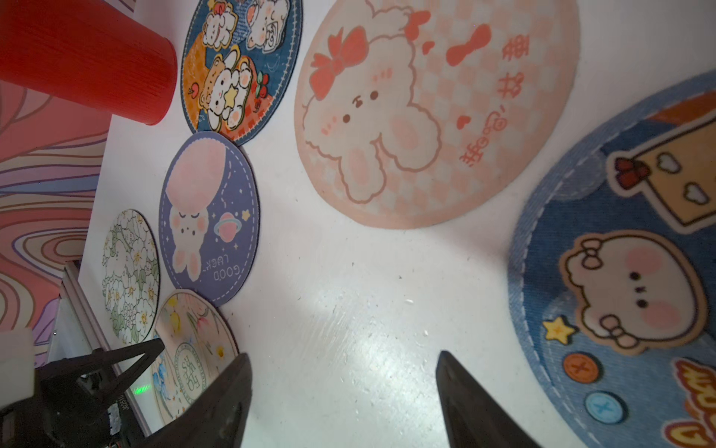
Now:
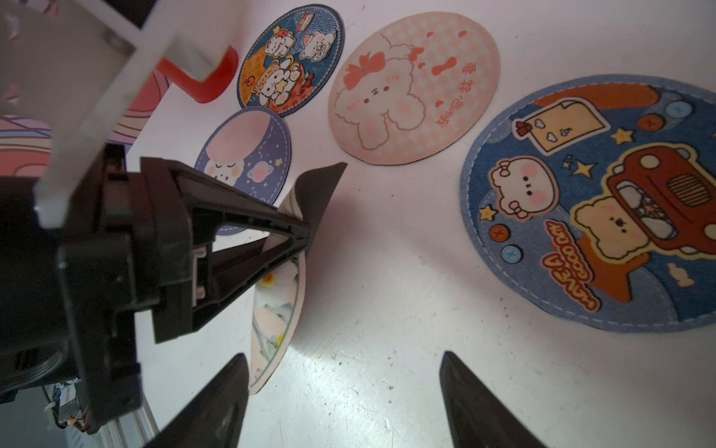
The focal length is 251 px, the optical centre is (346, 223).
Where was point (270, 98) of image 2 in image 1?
[221, 116]
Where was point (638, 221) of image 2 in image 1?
out of view
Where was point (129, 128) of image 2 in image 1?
[89, 157]
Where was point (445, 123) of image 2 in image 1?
[477, 158]
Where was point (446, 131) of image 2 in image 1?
[479, 174]
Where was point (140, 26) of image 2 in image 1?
moved
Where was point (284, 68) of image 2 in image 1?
[231, 68]
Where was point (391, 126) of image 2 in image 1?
[387, 164]
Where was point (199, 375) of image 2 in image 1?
out of view
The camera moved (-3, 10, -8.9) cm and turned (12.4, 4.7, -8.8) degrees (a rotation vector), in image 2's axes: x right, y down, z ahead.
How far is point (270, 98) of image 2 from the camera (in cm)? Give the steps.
Match in image 1: (221, 116)
Lens distortion: small, but non-square pixels can throw off triangulation
Depth ≈ 36.1 cm
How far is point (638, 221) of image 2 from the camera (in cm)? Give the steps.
Match in image 1: out of view, so can't triangulate
Depth ≈ 17.0 cm
